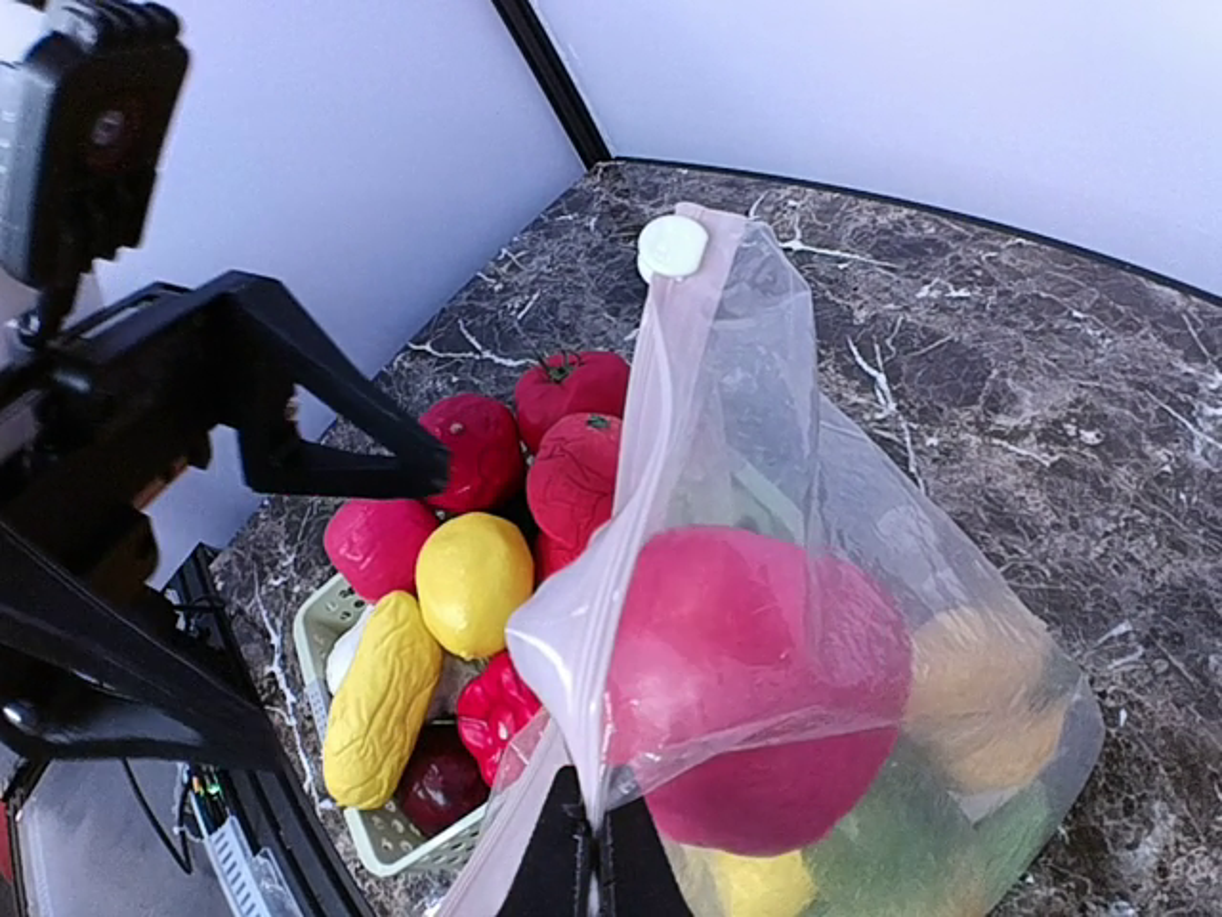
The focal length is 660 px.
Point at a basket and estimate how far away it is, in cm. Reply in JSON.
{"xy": [392, 849], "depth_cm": 30.5}
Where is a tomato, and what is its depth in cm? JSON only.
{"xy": [569, 383], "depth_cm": 36.8}
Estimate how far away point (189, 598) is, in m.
0.64
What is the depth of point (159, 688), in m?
0.09
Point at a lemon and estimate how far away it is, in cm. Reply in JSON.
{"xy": [472, 564], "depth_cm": 32.6}
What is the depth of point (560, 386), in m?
0.37
